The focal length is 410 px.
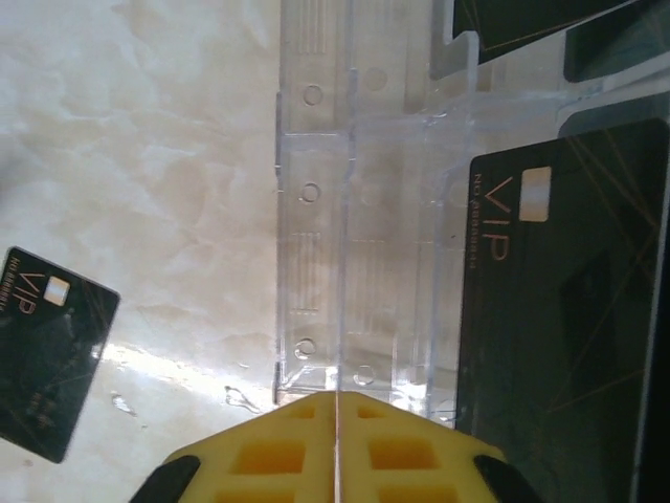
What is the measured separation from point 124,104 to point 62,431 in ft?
0.478

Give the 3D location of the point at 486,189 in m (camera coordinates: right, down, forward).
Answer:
(0.036, -0.016, 0.098)

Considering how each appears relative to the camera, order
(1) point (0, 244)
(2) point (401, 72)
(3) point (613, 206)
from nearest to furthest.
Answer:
(3) point (613, 206) → (2) point (401, 72) → (1) point (0, 244)

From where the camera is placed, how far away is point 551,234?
0.262 ft

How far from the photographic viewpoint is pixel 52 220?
0.172 metres

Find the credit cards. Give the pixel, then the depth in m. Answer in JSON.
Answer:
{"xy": [46, 351], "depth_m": 0.179}

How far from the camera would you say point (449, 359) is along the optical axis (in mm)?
161

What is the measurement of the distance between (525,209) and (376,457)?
5.8cm

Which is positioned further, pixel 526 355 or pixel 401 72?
pixel 401 72

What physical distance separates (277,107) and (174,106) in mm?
42

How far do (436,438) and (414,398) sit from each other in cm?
10.0

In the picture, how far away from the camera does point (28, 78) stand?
0.167 m

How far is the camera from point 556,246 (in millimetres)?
79

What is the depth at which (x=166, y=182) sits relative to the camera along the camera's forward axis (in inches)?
6.53

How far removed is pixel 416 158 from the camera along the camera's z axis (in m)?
0.155

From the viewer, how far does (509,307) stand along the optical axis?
0.091 meters

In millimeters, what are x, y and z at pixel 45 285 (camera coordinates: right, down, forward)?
(-125, 13, 176)

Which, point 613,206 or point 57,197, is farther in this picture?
point 57,197

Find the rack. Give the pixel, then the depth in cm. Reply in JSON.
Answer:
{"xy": [345, 262], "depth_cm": 16.2}
